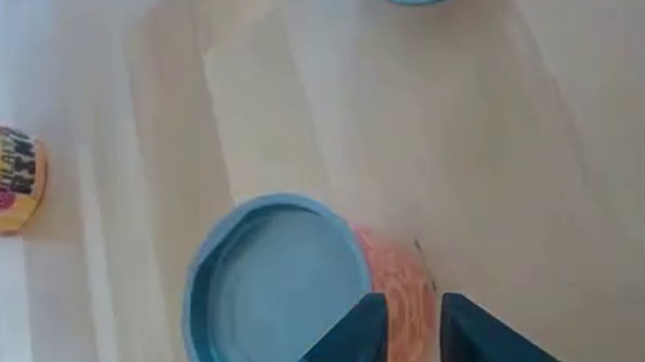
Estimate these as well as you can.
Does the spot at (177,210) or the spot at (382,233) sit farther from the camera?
The spot at (177,210).
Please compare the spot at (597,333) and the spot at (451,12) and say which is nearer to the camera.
The spot at (597,333).
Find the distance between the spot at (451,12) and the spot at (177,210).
15.3 cm.
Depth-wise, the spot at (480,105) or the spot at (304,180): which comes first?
The spot at (480,105).
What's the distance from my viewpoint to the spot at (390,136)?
21.1 cm.
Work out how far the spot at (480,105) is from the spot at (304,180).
7.9 cm.
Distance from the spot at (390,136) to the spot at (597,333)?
10.5 cm.
